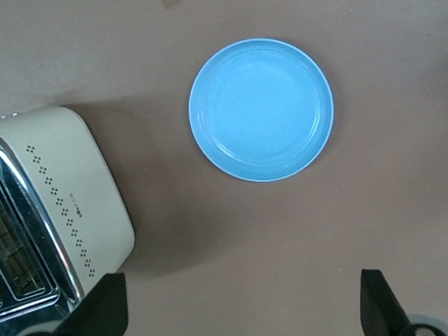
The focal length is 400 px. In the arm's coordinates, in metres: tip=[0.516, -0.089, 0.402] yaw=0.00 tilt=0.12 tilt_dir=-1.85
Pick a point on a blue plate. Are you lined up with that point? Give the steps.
Blue plate: at (260, 100)
Going straight down, the gripper lands at: (273, 115)
Offset right in the image ≈ -0.018 m
Offset up in the image ≈ 0.021 m
Image right, in the arm's axes = (cos(yaw), sin(yaw)) = (cos(0.00), sin(0.00)) = (1.000, 0.000)
Image up, in the arm's axes = (-sin(yaw), cos(yaw)) = (0.000, 1.000)
Move = offset right × image right + offset up × image up = -0.018 × (1.000, 0.000) + 0.021 × (0.000, 1.000) = (-0.018, 0.021) m
Target = tip + move = (0.516, -0.089) + (-0.018, 0.021) = (0.498, -0.068) m
Distance to move = √((-0.018)² + 0.021²) = 0.028 m
Lined up (within 0.02 m)? 0.028 ≥ 0.02, so no
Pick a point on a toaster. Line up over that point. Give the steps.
Toaster: at (29, 187)
Going straight down, the gripper lands at: (273, 115)
Offset right in the image ≈ -0.250 m
Offset up in the image ≈ -0.043 m
Image right, in the arm's axes = (cos(yaw), sin(yaw)) = (cos(0.00), sin(0.00)) = (1.000, 0.000)
Image up, in the arm's axes = (-sin(yaw), cos(yaw)) = (0.000, 1.000)
Move = offset right × image right + offset up × image up = -0.250 × (1.000, 0.000) + (-0.043) × (0.000, 1.000) = (-0.250, -0.043) m
Target = tip + move = (0.516, -0.089) + (-0.250, -0.043) = (0.266, -0.132) m
Distance to move = √((-0.250)² + (-0.043)²) = 0.254 m
Lined up to begin with (within 0.02 m)? 0.254 ≥ 0.02, so no
